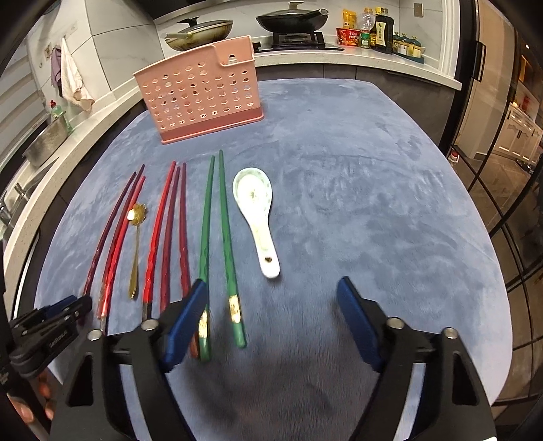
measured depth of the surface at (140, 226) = 21.2 centimetres
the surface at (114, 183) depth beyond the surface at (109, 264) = 9.2 centimetres
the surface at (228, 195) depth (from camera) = 21.9 centimetres
